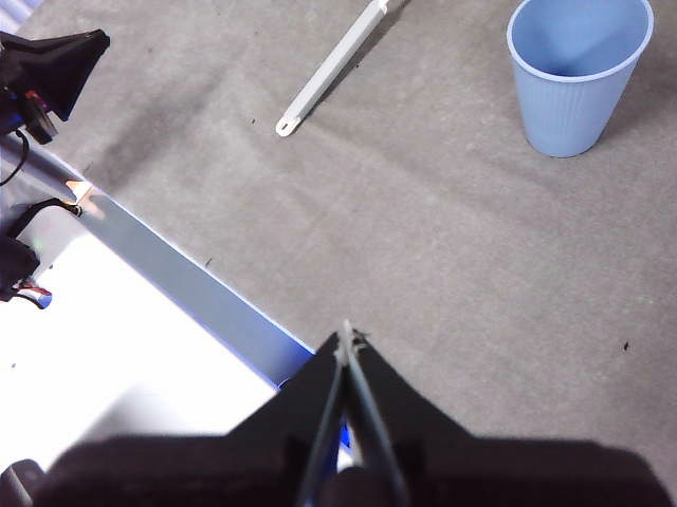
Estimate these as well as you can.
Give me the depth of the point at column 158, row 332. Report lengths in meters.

About 0.439 m from the camera.

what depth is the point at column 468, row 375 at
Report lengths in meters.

It's 0.346 m away.

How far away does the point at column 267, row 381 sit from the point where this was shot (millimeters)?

About 394 mm.

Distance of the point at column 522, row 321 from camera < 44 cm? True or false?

true

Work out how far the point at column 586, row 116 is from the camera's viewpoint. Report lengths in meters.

Maybe 0.320 m.

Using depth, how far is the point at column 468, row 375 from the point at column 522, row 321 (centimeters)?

Around 5.6 cm.

